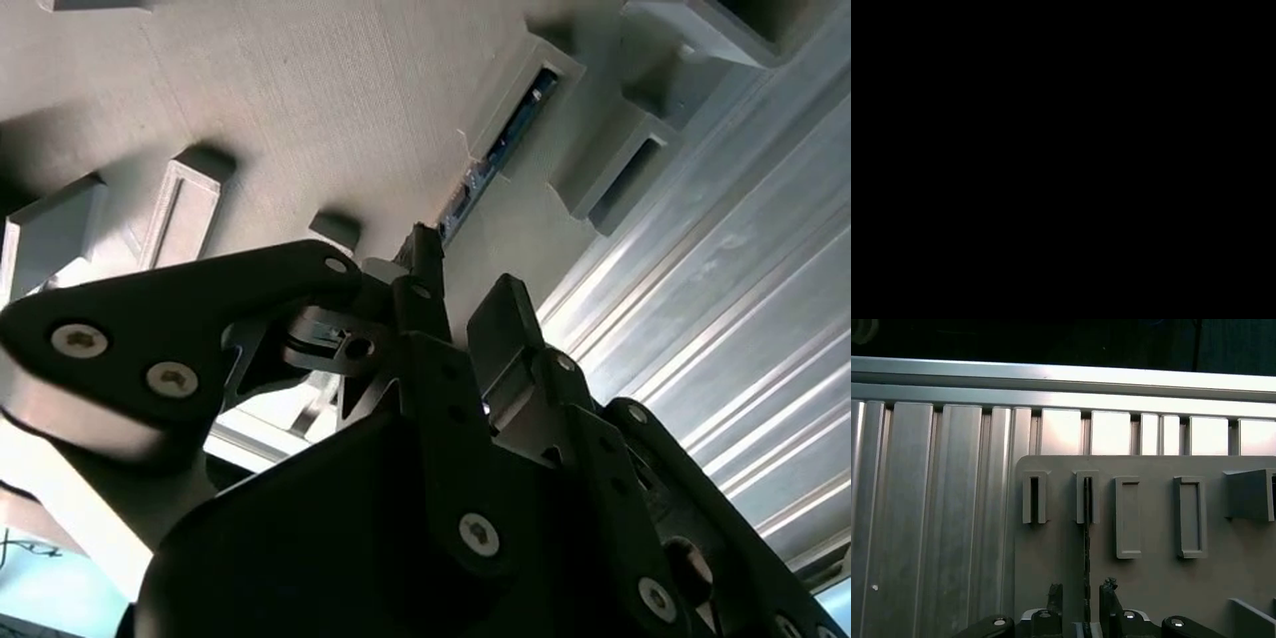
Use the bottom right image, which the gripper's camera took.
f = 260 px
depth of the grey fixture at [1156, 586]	195 mm.
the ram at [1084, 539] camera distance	180 mm.
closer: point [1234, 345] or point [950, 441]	Point [950, 441].
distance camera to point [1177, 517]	194 mm.
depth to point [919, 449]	205 mm.
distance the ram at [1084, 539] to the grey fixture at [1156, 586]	69 mm.
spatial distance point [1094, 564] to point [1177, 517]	70 mm.
